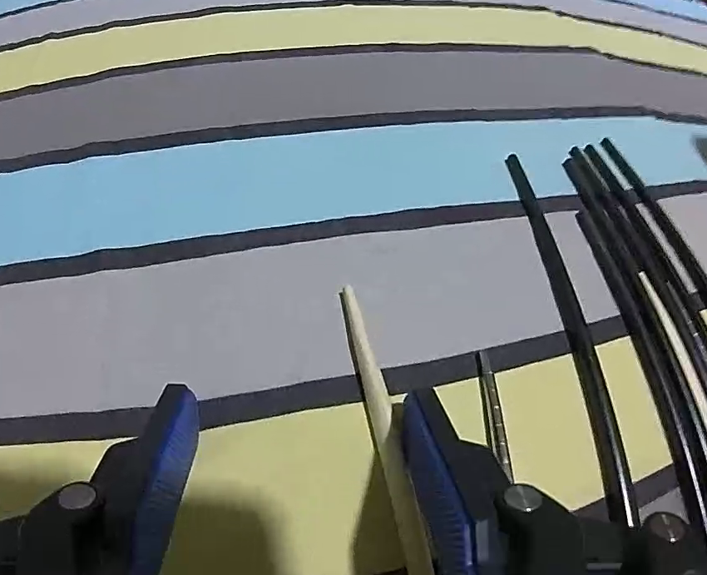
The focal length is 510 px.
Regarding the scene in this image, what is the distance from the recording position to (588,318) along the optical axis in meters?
0.154

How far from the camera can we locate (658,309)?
159 millimetres

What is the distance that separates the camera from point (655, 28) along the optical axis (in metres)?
0.317

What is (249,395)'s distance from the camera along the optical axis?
12.8 centimetres

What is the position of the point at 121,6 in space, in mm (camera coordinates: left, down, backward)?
(126, -157, -232)

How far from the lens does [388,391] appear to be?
133 mm

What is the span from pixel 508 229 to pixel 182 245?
108mm

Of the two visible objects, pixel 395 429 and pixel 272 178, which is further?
pixel 272 178

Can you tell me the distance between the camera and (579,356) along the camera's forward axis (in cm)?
14.6

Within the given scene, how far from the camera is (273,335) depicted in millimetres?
138

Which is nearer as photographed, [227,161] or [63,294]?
[63,294]

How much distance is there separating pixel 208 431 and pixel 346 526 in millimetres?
41

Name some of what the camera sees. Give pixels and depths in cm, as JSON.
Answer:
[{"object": "striped tablecloth", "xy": [141, 218], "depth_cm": 15.4}, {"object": "thin metal chopstick", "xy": [492, 409], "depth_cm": 13.4}, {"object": "pale wooden chopstick", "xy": [376, 384], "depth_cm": 13.2}]

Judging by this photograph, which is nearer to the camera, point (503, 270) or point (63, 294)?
point (63, 294)

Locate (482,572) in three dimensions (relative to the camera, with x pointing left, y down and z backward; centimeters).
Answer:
(-2.0, 4.2, -6.6)

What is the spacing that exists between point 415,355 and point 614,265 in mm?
86

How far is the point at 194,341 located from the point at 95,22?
0.663ft

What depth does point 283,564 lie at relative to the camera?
0.347 feet
